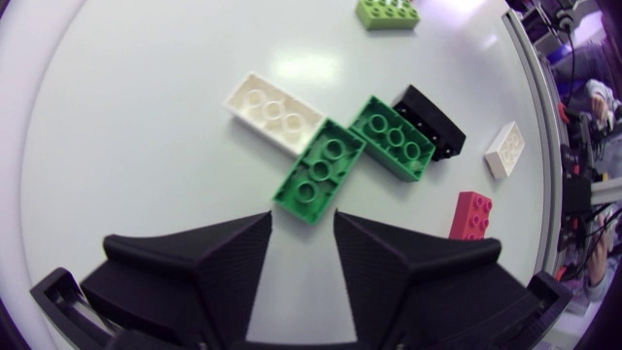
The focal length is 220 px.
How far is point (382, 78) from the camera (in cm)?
17.4
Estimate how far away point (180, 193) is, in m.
0.150
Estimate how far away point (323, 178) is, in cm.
13.6
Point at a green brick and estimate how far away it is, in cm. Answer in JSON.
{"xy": [319, 172], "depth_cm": 13.9}
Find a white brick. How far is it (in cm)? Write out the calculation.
Position in the image: (274, 110)
Edge pixels: (260, 133), (287, 93)
Apparent size = sqrt((287 - 260)^2 + (133 - 93)^2) = 48 px
Real size ≈ 3.3 cm
Distance = focal length * real size / apparent size = 220 * 3.3 / 48 = 15.1 cm
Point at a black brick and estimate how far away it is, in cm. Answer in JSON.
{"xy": [431, 122], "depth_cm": 13.7}
